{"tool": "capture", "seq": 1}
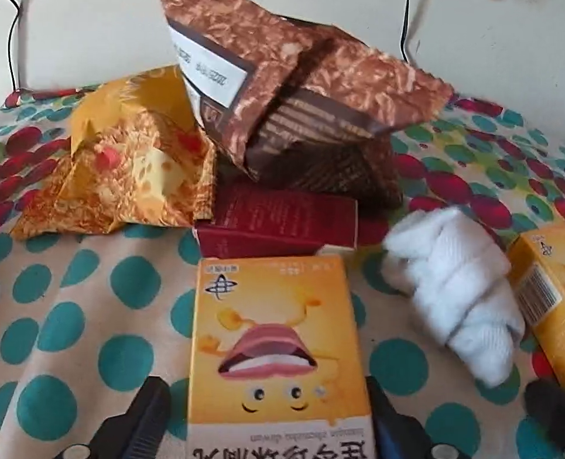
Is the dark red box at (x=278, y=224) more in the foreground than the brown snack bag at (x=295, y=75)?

no

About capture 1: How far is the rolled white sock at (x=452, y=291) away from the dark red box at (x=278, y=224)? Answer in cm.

I get 6.7cm.

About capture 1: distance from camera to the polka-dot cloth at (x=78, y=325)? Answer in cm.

Approximately 12.1cm.

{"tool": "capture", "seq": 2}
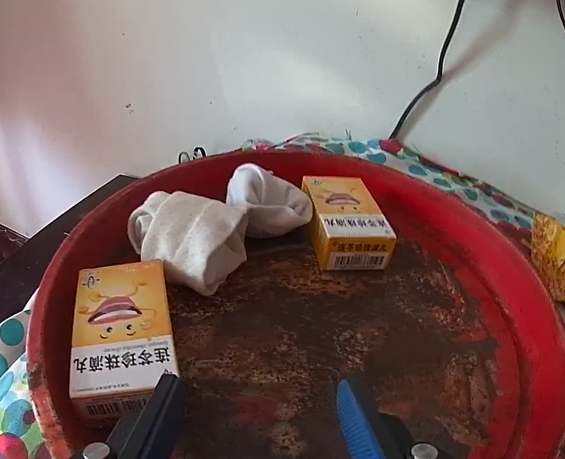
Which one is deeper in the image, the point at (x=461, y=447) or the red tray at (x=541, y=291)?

The red tray at (x=541, y=291) is more distant.

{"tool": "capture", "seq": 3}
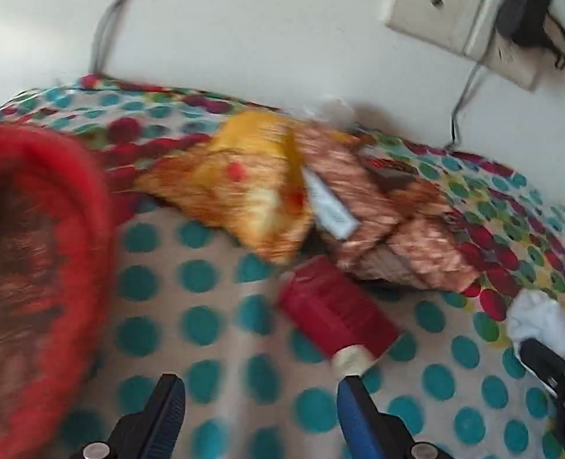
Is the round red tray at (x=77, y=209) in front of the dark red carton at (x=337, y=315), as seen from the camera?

no

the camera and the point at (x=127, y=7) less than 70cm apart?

yes

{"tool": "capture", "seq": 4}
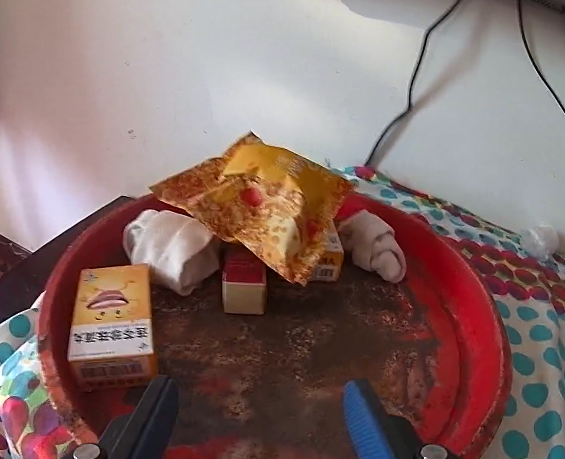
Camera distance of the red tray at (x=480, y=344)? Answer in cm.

That's 22.4cm.

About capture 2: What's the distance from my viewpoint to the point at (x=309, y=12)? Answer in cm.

Depth: 39.6cm.

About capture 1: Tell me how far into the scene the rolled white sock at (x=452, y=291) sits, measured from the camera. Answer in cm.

10.5cm.

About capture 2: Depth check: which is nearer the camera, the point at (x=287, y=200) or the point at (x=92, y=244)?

The point at (x=92, y=244), I think.

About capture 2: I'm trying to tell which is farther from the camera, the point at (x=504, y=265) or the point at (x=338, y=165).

The point at (x=338, y=165) is deeper.

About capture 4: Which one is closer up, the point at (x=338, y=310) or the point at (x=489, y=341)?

Pretty sure it's the point at (x=489, y=341).

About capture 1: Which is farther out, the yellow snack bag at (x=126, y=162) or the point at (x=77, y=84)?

The farther one is the point at (x=77, y=84).

